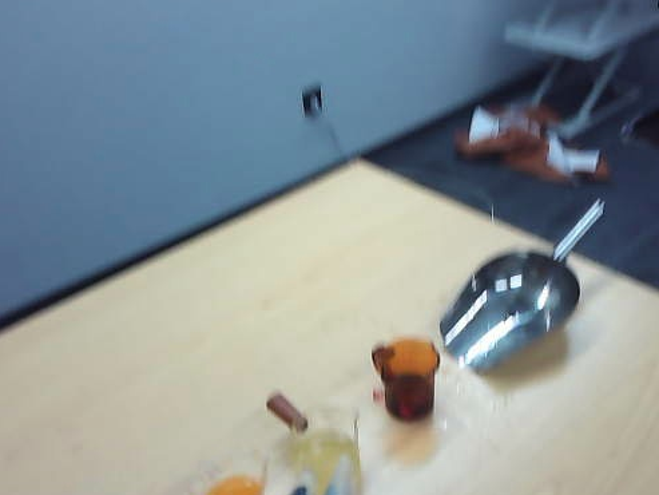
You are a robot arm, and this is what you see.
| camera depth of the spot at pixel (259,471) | 56.0 cm |
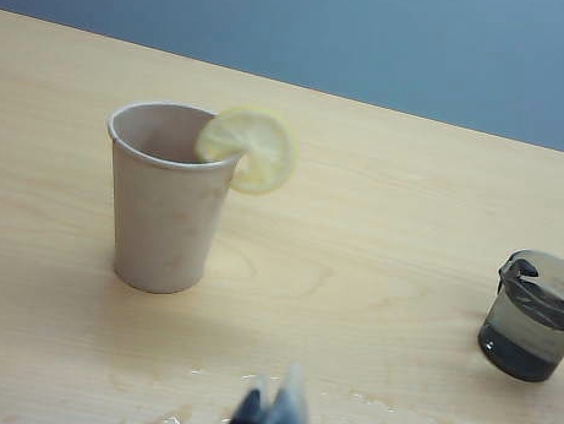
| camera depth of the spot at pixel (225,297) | 34.4 cm |
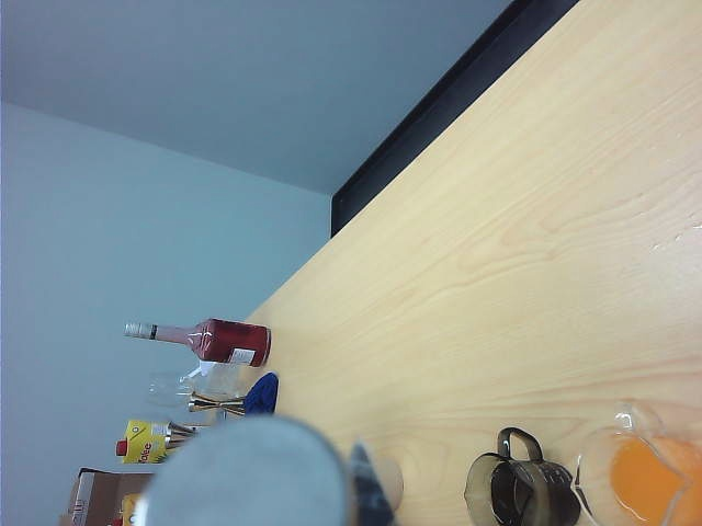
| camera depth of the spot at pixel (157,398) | 110.3 cm |
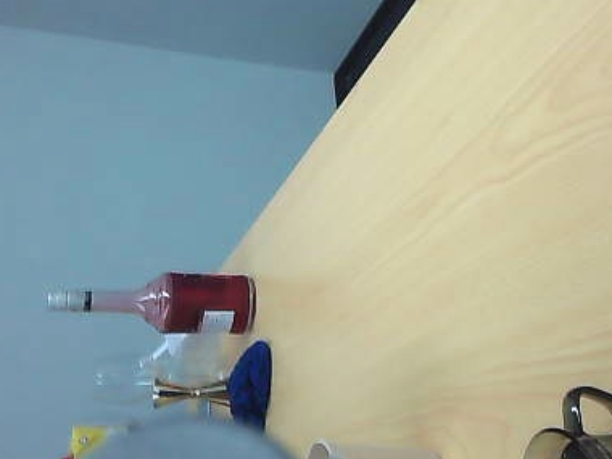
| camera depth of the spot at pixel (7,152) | 213.3 cm |
